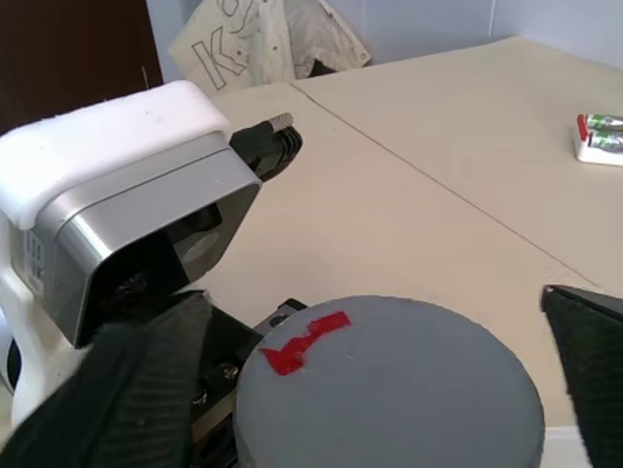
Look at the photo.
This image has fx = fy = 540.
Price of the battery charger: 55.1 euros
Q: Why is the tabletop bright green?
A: It's beige, not green.
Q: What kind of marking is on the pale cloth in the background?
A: Dark handwritten-style lettering
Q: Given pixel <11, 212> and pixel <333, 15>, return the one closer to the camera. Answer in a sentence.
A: The nearer to the camera, of pixel <11, 212> and pixel <333, 15>, is pixel <11, 212>.
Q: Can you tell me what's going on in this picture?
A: A round grey object sits between dark gripper fingers, beside a white and silver device, with a beige tabletop, batteries and a cloth bag in the background.
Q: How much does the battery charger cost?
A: The battery charger costs 55.1 euros.
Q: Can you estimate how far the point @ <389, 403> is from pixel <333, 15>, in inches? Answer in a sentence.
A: From pixel <333, 15> to the point @ <389, 403> it is 47.7 in.
